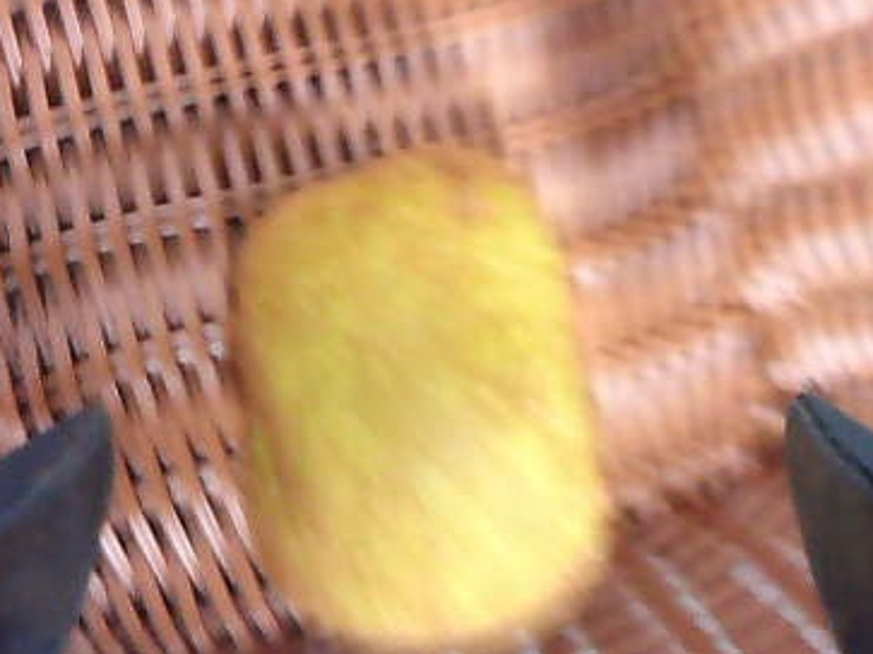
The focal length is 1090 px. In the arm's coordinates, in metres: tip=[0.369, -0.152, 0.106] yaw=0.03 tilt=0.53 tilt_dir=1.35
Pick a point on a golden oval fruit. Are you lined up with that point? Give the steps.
Golden oval fruit: at (417, 397)
Where the gripper would land: (442, 420)
Offset right in the image ≈ -0.003 m
Offset up in the image ≈ 0.003 m
Image right, in the arm's axes = (cos(yaw), sin(yaw)) = (cos(0.03), sin(0.03)) = (1.000, 0.030)
Image up, in the arm's axes = (-sin(yaw), cos(yaw)) = (-0.030, 1.000)
Move = offset right × image right + offset up × image up = -0.003 × (1.000, 0.030) + 0.003 × (-0.030, 1.000) = (-0.003, 0.003) m
New position = tip + move = (0.369, -0.152) + (-0.003, 0.003) = (0.366, -0.149) m
Distance to move = √((-0.003)² + 0.003²) = 0.004 m
Lined up (within 0.02 m)? 0.004 < 0.02, so yes
